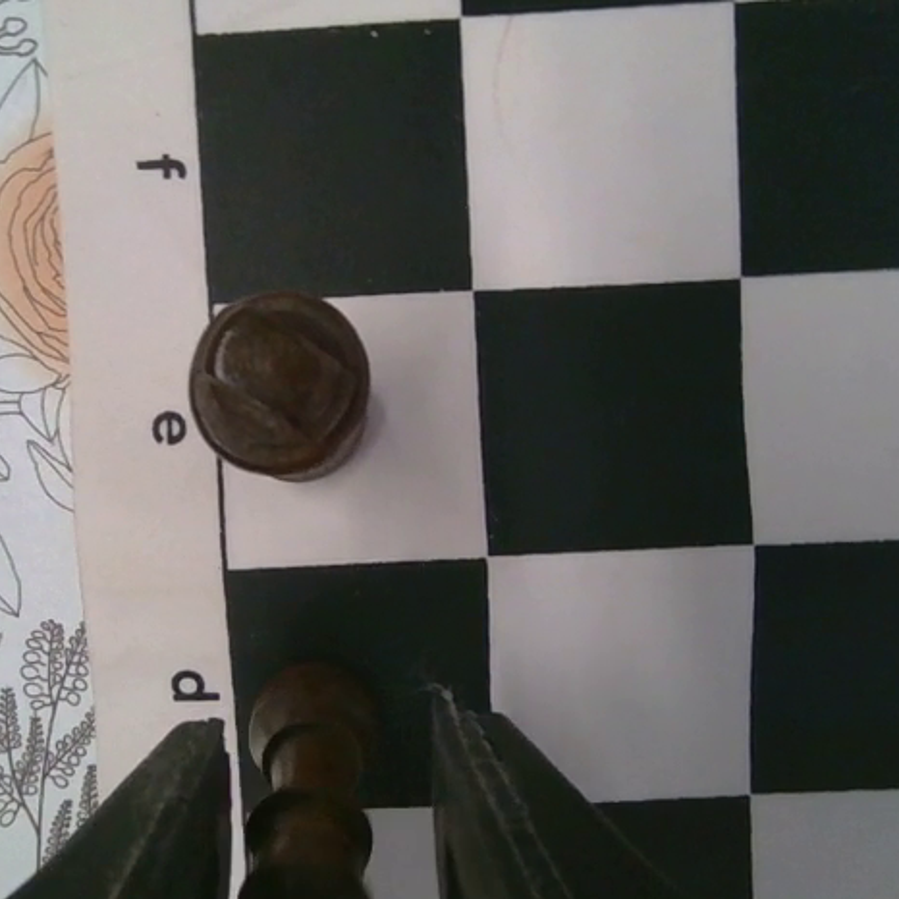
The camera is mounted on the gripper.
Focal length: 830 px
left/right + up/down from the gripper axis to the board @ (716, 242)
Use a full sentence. The in-plane displacement from the gripper axis to the board @ (716, 242) amounts to 5 cm to the right and 5 cm up.
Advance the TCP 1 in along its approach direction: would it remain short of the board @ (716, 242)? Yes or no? yes
